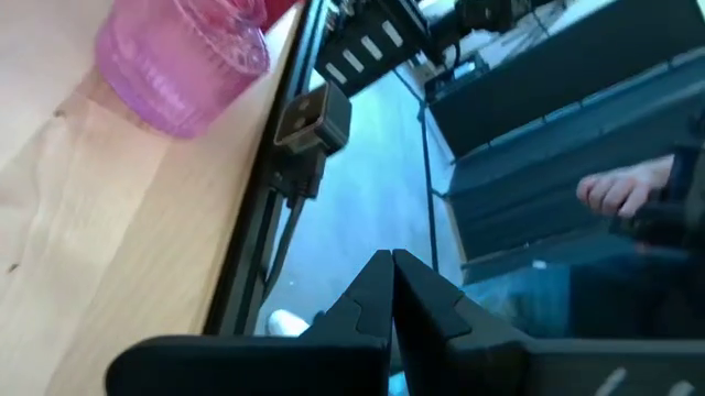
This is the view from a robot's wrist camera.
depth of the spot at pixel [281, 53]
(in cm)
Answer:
31 centimeters
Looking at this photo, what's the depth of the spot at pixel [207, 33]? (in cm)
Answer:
16 centimeters
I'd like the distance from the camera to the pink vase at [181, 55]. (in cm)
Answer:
16 centimeters
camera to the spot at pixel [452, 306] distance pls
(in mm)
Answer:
69 millimeters
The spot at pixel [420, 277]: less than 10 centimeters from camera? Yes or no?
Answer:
Yes
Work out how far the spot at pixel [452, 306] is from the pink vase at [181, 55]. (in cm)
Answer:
16 centimeters
